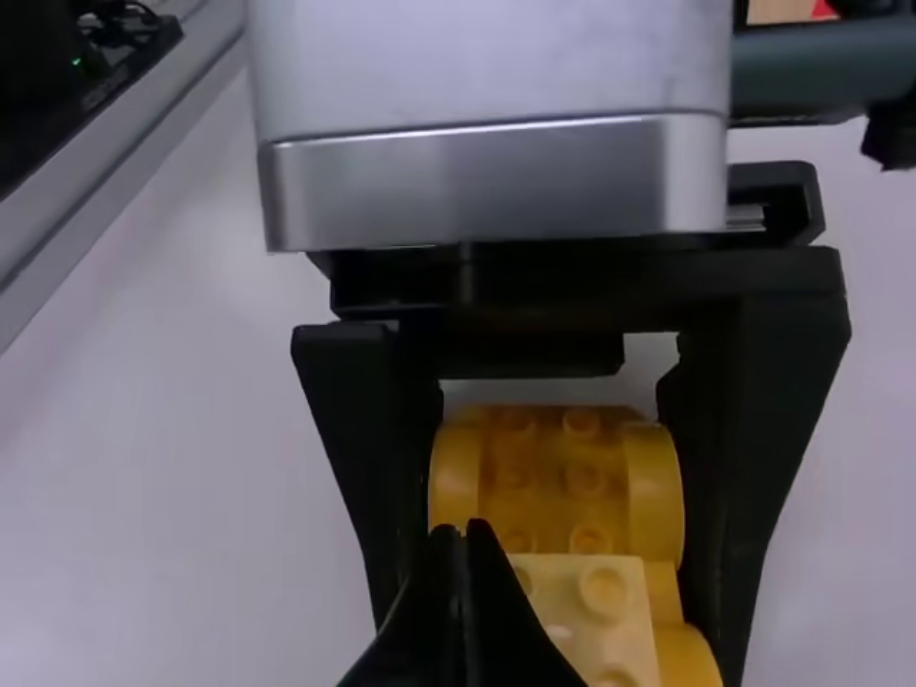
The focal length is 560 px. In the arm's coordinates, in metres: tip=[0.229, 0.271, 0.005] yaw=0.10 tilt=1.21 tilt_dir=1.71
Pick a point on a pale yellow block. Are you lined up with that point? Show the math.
Pale yellow block: at (594, 608)
Going straight down, the gripper lands at: (485, 638)
Gap right in the image ≈ 0.020 m
Gap up in the image ≈ -0.007 m (measured parallel to the ground, though from here the point appears above the landing spot)
Image right, in the arm's axes = (cos(yaw), sin(yaw)) = (cos(0.10), sin(0.10)) = (0.995, 0.100)
Image up, in the arm's axes = (-sin(yaw), cos(yaw)) = (-0.100, 0.995)
Move = gap right · image right + gap up · image up = 0.020 · (0.995, 0.100) + (-0.007) · (-0.100, 0.995) = (0.021, -0.005) m
Goal = tip + move = (0.229, 0.271) + (0.021, -0.005) = (0.250, 0.266) m
Distance to move = √(0.021² + (-0.005)²) = 0.022 m
Lined up (within 0.02 m)? 0.022 ≥ 0.02, so no
